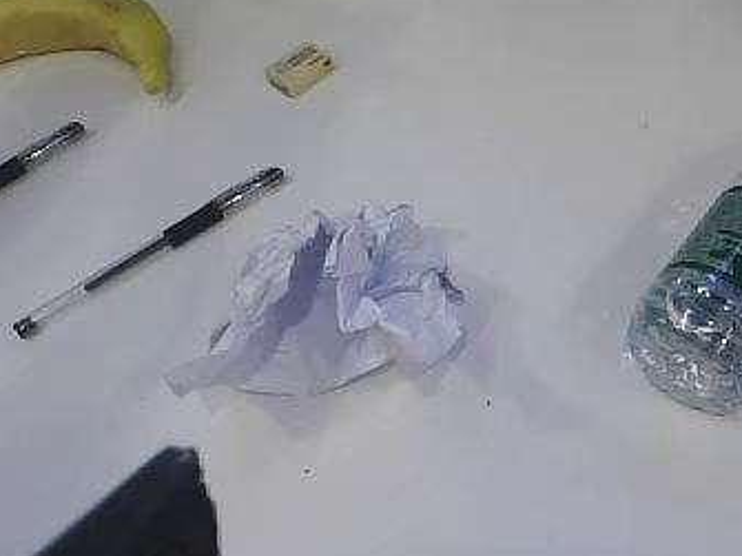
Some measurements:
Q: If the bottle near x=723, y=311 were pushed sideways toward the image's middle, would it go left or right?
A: left
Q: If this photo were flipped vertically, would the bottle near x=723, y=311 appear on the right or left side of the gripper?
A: right
